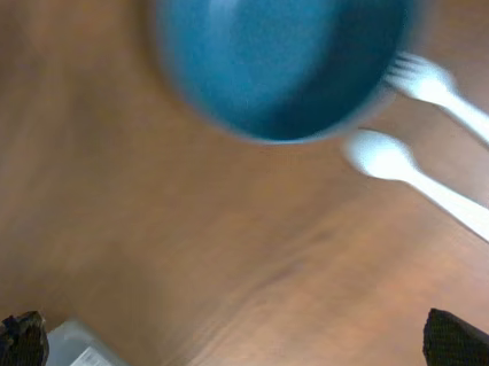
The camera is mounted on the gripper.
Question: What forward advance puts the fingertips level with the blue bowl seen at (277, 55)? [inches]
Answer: The forward distance from the fingertips along the gripper's pointing direction to the blue bowl seen at (277, 55) is 10.1 inches.

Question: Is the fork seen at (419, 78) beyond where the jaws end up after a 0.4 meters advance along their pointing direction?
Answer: Nope.

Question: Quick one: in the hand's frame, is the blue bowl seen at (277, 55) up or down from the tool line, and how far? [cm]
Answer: The up/down offset of the blue bowl seen at (277, 55) from the tool axis, in the gripper's frame, is 4.9 centimeters up.

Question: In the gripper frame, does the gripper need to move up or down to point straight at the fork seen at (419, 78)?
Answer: For pointing at the fork seen at (419, 78), the required vertical shift in the gripper frame is up.

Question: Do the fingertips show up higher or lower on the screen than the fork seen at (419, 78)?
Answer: The fingertips are lower in the camera image.

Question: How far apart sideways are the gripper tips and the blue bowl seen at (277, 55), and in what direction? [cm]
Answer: The left/right displacement of the blue bowl seen at (277, 55) relative to the tool tip is 4.0 centimeters right.

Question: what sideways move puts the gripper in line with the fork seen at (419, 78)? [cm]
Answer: Measured left/right from the fingertips, the fork seen at (419, 78) sits 14.4 centimeters right.

